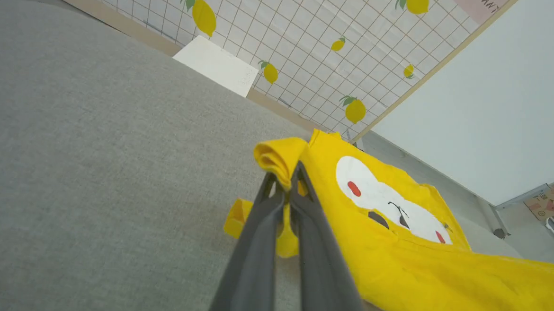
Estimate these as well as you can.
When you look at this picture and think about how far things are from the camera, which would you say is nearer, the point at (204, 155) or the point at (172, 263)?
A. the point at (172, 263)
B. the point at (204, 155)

A

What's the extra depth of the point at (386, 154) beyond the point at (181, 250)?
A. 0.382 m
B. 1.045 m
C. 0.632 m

B

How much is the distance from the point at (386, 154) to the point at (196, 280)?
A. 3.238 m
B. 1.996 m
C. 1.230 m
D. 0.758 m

C

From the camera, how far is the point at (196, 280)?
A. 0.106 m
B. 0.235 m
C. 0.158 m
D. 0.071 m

C

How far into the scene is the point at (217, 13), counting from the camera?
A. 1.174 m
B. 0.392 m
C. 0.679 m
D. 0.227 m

C

